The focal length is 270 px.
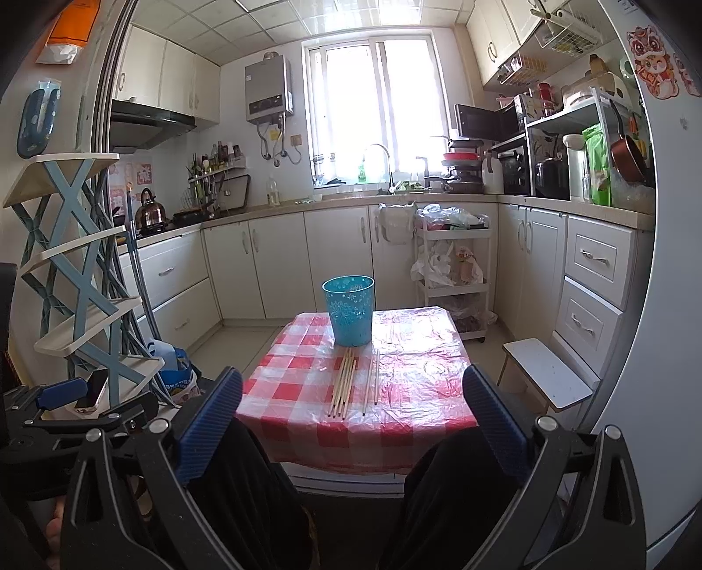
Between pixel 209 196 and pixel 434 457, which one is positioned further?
pixel 209 196

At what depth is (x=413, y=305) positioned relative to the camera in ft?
5.213

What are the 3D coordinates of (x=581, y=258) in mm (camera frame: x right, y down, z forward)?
(739, -114, 634)

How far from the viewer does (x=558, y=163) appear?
892mm

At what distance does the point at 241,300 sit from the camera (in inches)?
68.71

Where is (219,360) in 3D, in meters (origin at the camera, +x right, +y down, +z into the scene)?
(-0.791, 0.395, 1.432)

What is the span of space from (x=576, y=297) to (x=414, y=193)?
100.0 cm

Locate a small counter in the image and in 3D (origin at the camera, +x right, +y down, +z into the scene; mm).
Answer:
[417,395], at (125, 197, 488)

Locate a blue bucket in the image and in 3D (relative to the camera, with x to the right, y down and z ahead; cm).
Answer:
[350, 309], at (-0.6, 3.9, 65.0)

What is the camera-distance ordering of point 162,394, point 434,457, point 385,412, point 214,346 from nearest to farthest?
point 434,457 → point 385,412 → point 162,394 → point 214,346

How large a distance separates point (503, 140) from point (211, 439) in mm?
2085

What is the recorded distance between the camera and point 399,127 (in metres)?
1.788

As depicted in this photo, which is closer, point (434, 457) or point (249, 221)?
point (434, 457)

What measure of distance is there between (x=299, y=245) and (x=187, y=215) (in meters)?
0.976

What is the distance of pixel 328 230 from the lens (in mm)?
1506

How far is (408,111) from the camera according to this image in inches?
68.18

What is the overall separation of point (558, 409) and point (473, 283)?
831 mm

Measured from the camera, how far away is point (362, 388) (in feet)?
1.733

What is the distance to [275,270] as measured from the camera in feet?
5.371
